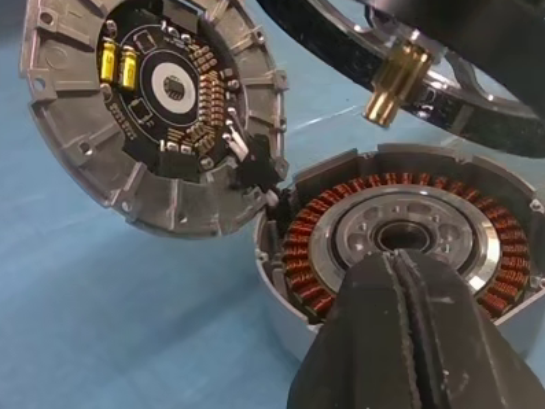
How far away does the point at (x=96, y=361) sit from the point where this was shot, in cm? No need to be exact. 18 cm
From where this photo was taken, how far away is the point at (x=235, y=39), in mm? 186 mm
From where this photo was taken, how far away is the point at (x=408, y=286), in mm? 80 mm
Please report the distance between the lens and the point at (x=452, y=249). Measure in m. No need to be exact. 0.16 m
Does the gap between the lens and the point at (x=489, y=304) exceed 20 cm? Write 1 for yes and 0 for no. 0
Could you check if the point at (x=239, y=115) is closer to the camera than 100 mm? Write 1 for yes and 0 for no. 0
